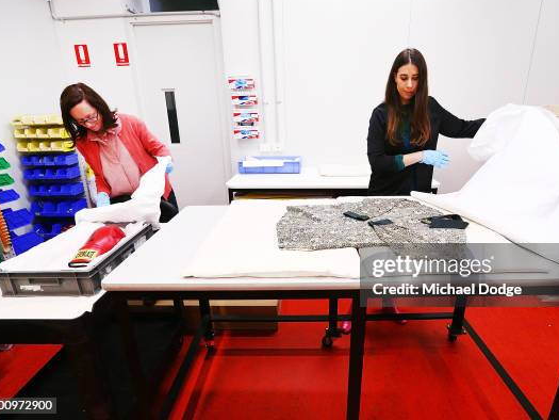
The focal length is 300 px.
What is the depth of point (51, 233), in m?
2.830
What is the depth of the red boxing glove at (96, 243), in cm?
104.0
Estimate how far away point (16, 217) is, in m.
2.328
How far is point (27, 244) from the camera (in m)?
2.422
